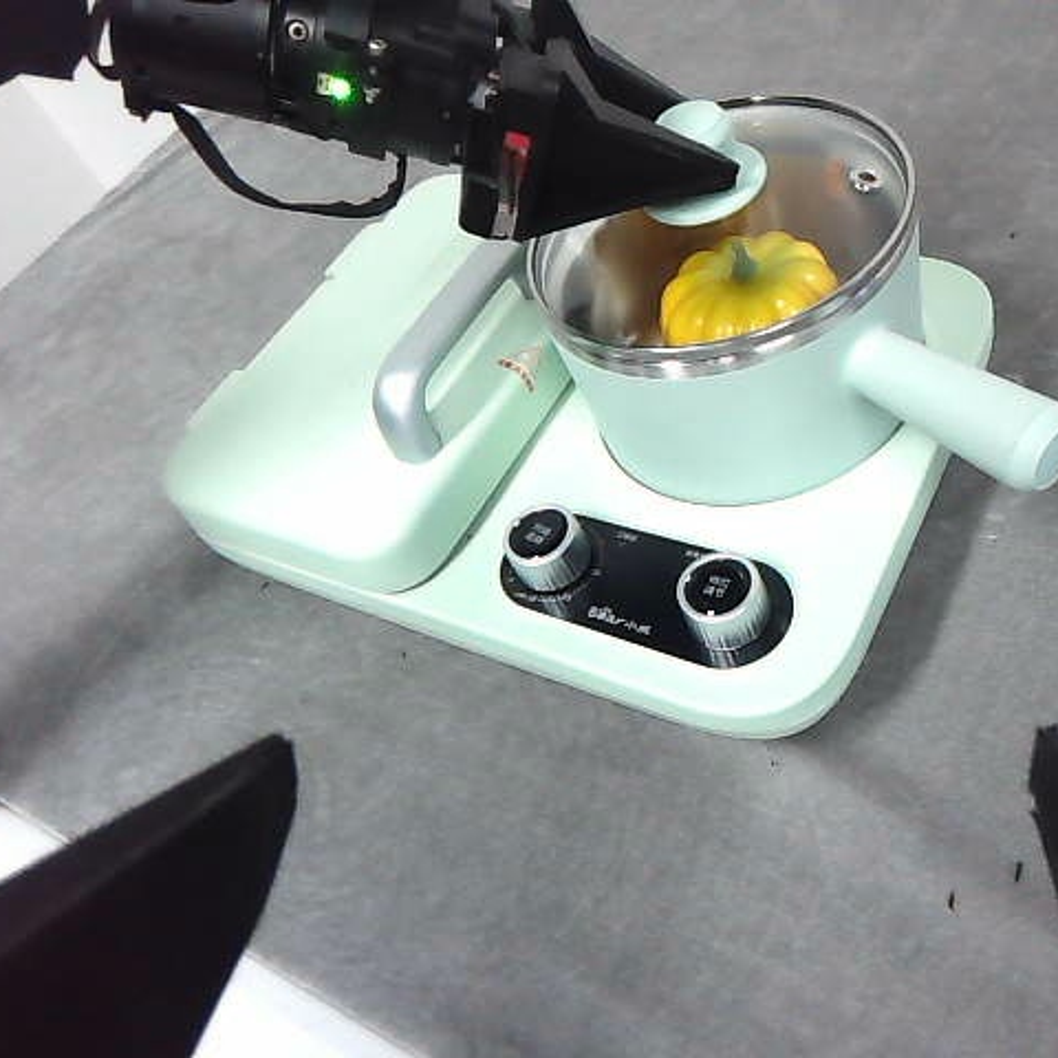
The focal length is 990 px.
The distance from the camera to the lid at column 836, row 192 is 16 inches.
